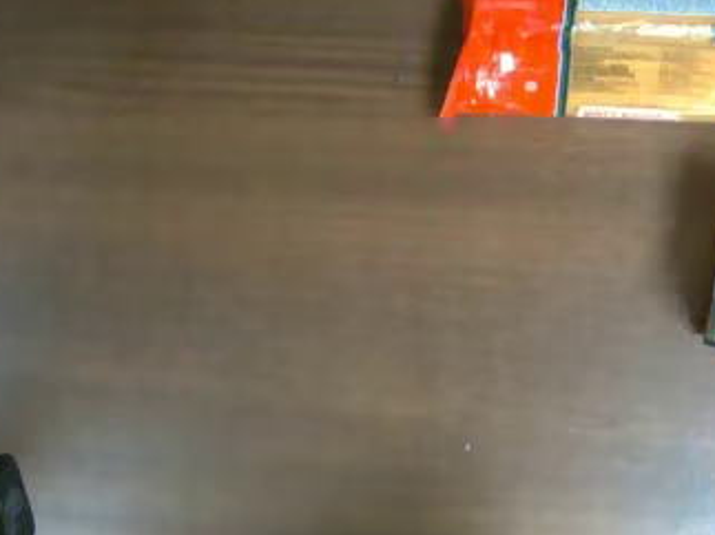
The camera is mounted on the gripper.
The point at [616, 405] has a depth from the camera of 15 in.
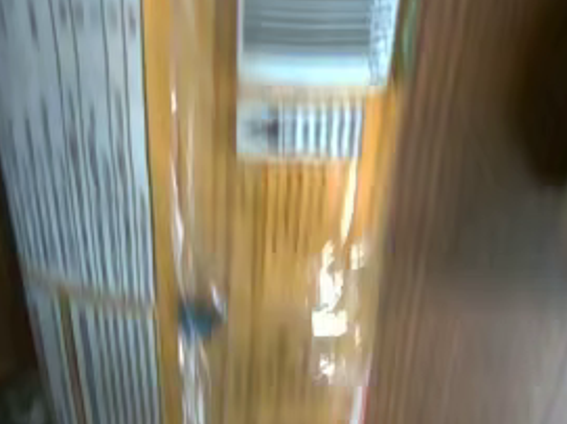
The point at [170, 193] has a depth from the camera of 5 in.
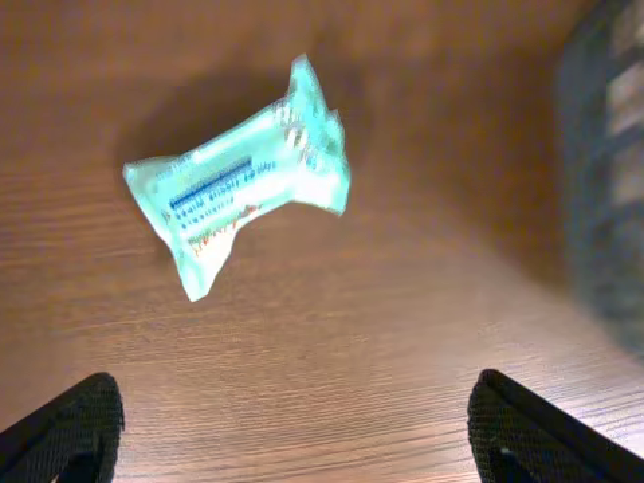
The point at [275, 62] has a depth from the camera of 10 in.
